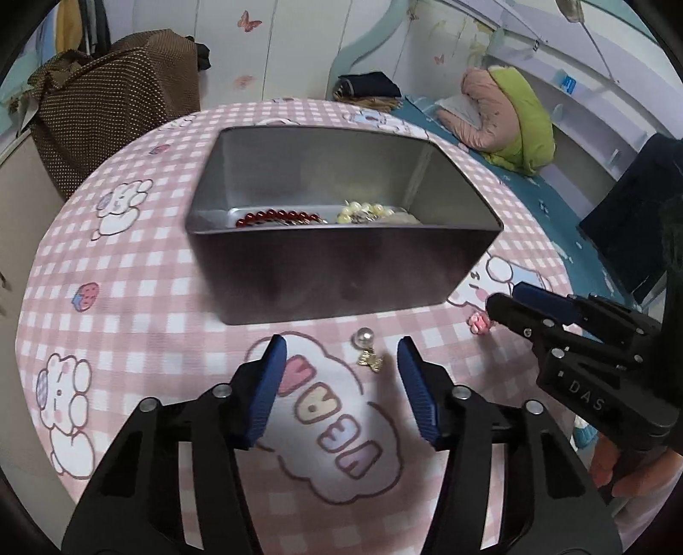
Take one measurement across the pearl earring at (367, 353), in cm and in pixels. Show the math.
Real size ~ 2.4 cm
Edges: (359, 329), (373, 371)
Apparent size = sqrt((373 - 359)**2 + (371 - 329)**2) = 44 px
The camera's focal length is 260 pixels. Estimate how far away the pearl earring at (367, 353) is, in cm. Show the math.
Depth = focal length * real size / apparent size = 260 * 2.4 / 44 = 14.2 cm
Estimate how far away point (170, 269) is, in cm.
14.2
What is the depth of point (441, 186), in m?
0.162
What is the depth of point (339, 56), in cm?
109.2
